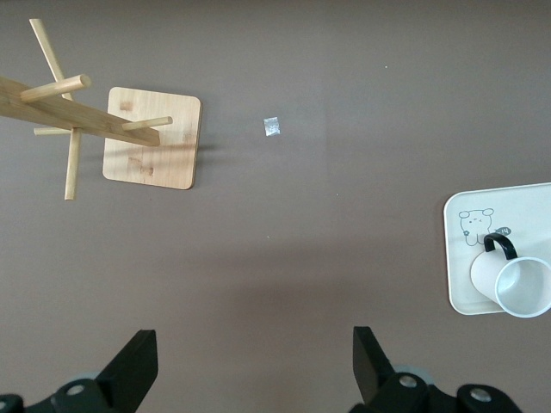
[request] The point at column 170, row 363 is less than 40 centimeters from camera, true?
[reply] no
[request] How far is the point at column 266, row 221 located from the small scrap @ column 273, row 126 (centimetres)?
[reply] 16.4
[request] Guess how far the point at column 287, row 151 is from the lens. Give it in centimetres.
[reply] 57.6
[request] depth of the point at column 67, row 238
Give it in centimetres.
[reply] 60.4
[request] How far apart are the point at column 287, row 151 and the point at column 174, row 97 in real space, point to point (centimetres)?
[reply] 21.5
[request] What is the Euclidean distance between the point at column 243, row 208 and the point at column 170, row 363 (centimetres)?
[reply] 32.1
